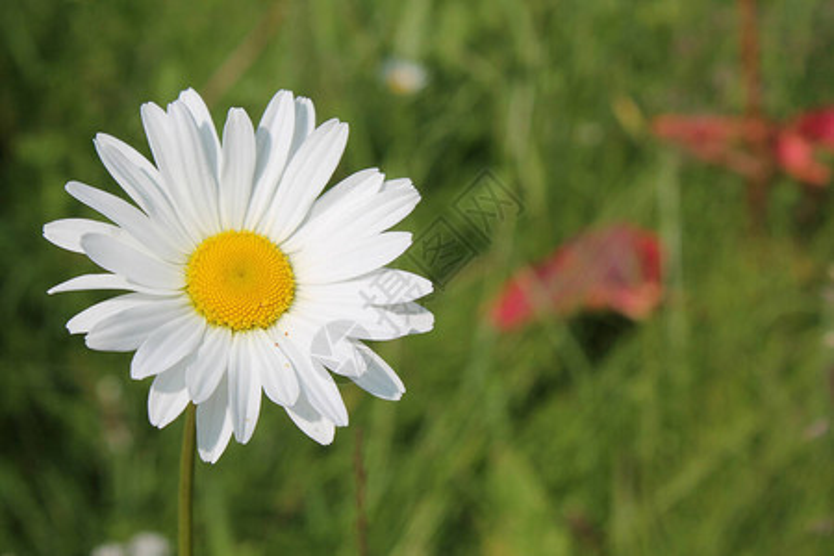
Length of the white petal at (271, 152) (longest side)? Use cm. Number only.
1.9
Would you mind estimating how wide the yellow pollen disc is? Use cm. Number only.
1.5
How much is the width of the white daisy flower at (245, 267)? Use cm. Number only.
5.1
